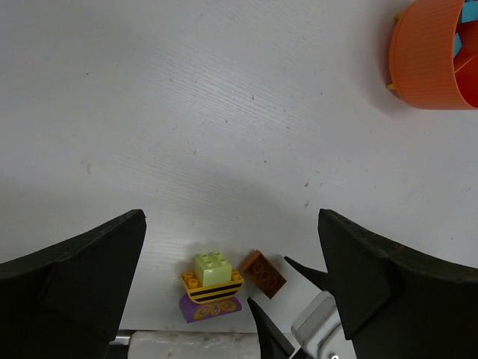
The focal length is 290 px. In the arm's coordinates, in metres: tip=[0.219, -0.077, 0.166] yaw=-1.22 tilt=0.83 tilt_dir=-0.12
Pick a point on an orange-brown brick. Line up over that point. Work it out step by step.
Orange-brown brick: pixel (256, 267)
Going straight down, the gripper lands at: (164, 176)
Offset right in the image ~ 0.103 m
Offset up in the image ~ -0.119 m
Image right, in the arm's axes = (cos(yaw), sin(yaw)) = (cos(-1.22), sin(-1.22)) = (0.344, -0.939)
Image up, in the arm's axes = (-sin(yaw), cos(yaw)) = (0.939, 0.344)
Move = offset right * image right + offset up * image up = 0.103 * (0.344, -0.939) + (-0.119) * (0.939, 0.344) = (-0.076, -0.138) m
Goal = tip + move = (0.219, -0.077) + (-0.076, -0.138) = (0.143, -0.215) m
Distance to move = sqrt((-0.076)**2 + (-0.138)**2) = 0.158 m
Lined up before the move (within 0.02 m)? 0.158 >= 0.02, so no
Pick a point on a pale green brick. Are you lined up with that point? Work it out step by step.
Pale green brick: pixel (213, 271)
Going straight down, the gripper lands at: (164, 176)
Offset right in the image ~ 0.039 m
Offset up in the image ~ -0.098 m
Image right, in the arm's axes = (cos(yaw), sin(yaw)) = (cos(-1.22), sin(-1.22)) = (0.344, -0.939)
Image up, in the arm's axes = (-sin(yaw), cos(yaw)) = (0.939, 0.344)
Move = offset right * image right + offset up * image up = 0.039 * (0.344, -0.939) + (-0.098) * (0.939, 0.344) = (-0.079, -0.070) m
Goal = tip + move = (0.219, -0.077) + (-0.079, -0.070) = (0.140, -0.147) m
Distance to move = sqrt((-0.079)**2 + (-0.070)**2) = 0.106 m
Lined up (within 0.02 m)? 0.106 >= 0.02, so no
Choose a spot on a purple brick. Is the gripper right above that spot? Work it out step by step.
Purple brick: pixel (195, 312)
Going straight down, the gripper lands at: (164, 176)
Offset right in the image ~ 0.018 m
Offset up in the image ~ -0.140 m
Image right, in the arm's axes = (cos(yaw), sin(yaw)) = (cos(-1.22), sin(-1.22)) = (0.344, -0.939)
Image up, in the arm's axes = (-sin(yaw), cos(yaw)) = (0.939, 0.344)
Move = offset right * image right + offset up * image up = 0.018 * (0.344, -0.939) + (-0.140) * (0.939, 0.344) = (-0.125, -0.065) m
Goal = tip + move = (0.219, -0.077) + (-0.125, -0.065) = (0.094, -0.142) m
Distance to move = sqrt((-0.125)**2 + (-0.065)**2) = 0.141 m
Lined up (within 0.02 m)? 0.141 >= 0.02, so no
